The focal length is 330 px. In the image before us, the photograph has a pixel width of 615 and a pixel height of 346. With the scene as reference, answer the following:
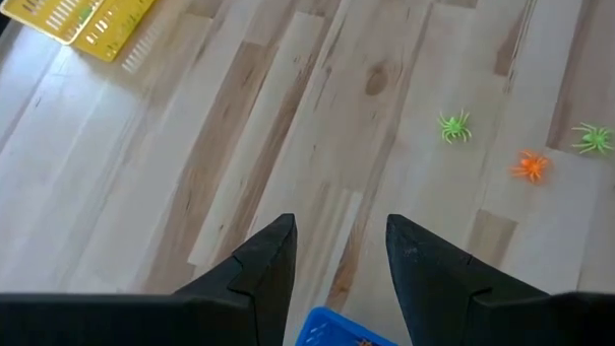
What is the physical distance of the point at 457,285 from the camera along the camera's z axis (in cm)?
6.3

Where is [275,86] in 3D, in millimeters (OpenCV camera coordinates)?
(-32, -87, 334)

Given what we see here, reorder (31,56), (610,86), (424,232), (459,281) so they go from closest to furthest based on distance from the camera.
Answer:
(459,281), (424,232), (610,86), (31,56)

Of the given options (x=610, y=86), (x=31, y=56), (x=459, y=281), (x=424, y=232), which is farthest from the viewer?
(x=31, y=56)

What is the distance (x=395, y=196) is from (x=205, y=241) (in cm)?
17.8

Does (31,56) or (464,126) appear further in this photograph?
(31,56)

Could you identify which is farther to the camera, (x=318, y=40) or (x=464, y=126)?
(x=318, y=40)

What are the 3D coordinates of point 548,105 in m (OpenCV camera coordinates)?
(0.210, -0.060, 0.280)

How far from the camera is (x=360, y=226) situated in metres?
0.28

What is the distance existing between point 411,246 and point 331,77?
10.50 inches

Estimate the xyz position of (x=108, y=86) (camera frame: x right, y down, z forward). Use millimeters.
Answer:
(-224, -97, 373)

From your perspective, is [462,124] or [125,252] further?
[125,252]

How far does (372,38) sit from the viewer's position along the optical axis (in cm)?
32.7

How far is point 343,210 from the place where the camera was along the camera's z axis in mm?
291

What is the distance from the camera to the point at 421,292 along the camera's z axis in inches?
3.10

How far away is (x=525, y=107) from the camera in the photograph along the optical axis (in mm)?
283

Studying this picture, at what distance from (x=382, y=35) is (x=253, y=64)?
0.443 feet

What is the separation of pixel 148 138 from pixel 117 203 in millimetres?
73

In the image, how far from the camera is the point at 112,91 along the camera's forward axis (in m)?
0.37

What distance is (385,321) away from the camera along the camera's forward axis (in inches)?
10.34

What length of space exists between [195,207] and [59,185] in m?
0.16

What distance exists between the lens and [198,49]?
0.36 metres

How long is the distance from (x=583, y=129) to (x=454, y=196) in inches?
4.81
